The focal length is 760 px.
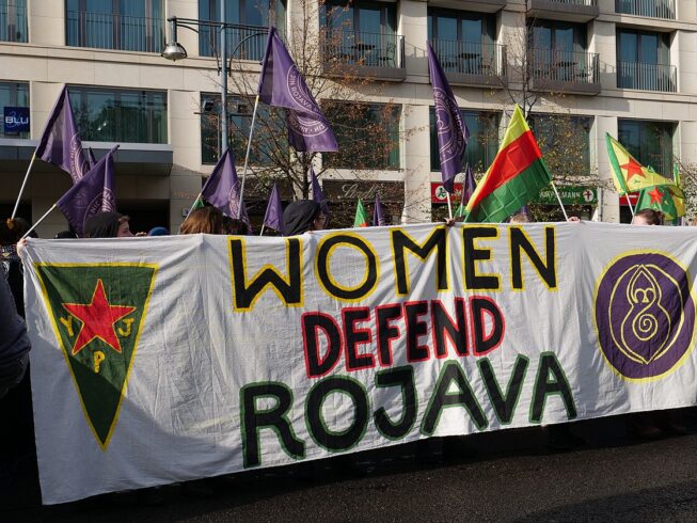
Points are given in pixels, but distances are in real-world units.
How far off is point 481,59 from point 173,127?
10838 millimetres

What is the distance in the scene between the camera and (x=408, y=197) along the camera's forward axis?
2413cm

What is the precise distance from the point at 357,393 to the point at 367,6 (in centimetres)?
2186

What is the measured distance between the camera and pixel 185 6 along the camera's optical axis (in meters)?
22.0

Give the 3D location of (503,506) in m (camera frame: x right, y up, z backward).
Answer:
(0.86, -1.36, -4.17)

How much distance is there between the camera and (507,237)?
5.16 metres

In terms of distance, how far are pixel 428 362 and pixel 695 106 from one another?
89.7 ft

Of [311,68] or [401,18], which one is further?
[401,18]

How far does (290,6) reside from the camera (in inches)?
898

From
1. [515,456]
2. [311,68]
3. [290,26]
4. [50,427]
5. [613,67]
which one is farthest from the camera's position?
[613,67]

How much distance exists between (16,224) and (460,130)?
382 cm

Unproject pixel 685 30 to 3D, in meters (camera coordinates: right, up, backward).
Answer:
(12.66, 8.68, -28.21)

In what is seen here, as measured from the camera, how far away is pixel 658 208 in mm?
11195

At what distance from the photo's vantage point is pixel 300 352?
459cm

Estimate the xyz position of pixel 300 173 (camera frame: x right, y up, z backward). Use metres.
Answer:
(-1.21, 2.23, -19.13)

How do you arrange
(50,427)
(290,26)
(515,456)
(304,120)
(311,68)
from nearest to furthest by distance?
1. (50,427)
2. (515,456)
3. (304,120)
4. (311,68)
5. (290,26)

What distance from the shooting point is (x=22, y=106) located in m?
20.5

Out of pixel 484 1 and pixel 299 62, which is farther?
pixel 484 1

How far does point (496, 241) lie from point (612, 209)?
906 inches

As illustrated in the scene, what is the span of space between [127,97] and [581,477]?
19.6 meters

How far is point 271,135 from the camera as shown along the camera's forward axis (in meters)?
17.7

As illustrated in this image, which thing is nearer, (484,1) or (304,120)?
(304,120)

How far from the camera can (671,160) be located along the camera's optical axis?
91.5 feet
